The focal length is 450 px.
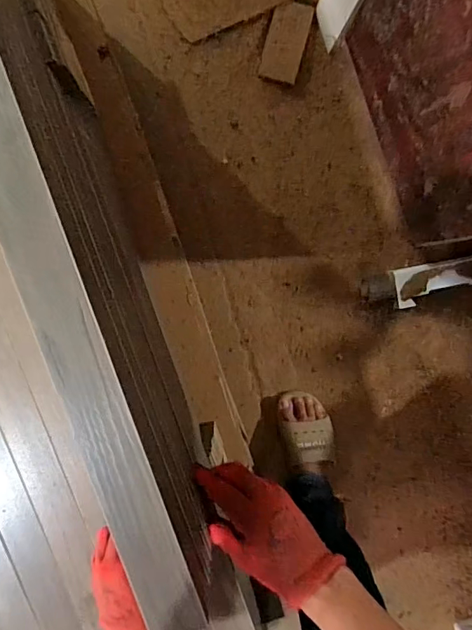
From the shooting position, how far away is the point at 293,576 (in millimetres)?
414

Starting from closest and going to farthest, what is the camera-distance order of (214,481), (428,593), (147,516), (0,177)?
(0,177), (147,516), (214,481), (428,593)

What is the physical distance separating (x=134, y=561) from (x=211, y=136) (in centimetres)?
76.5

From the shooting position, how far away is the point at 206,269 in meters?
0.90

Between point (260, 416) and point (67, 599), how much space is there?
52.3cm

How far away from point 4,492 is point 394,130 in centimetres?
77.2

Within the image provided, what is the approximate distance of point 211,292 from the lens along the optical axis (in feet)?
2.97

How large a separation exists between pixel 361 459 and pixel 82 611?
0.66 metres

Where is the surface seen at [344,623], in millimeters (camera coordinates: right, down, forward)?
(95, 273, 395)

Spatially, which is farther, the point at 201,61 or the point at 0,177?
the point at 201,61

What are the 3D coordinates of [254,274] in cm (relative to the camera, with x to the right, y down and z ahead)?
(3.5, -8.1, 91.1)

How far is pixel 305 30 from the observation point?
852 millimetres

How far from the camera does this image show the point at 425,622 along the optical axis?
39.88 inches

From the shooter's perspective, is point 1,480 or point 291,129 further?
point 291,129

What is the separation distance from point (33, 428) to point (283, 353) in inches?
21.82

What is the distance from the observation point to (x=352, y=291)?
0.92 m

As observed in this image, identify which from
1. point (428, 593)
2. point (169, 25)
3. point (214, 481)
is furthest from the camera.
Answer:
point (428, 593)

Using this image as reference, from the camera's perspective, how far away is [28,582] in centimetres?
48.8

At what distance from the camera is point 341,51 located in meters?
0.87

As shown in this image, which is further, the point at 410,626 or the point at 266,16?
the point at 410,626

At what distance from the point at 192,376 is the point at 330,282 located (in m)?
0.35

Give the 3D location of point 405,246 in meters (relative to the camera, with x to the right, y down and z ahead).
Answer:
(0.335, -0.136, 0.908)

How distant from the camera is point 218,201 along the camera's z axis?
0.89 m
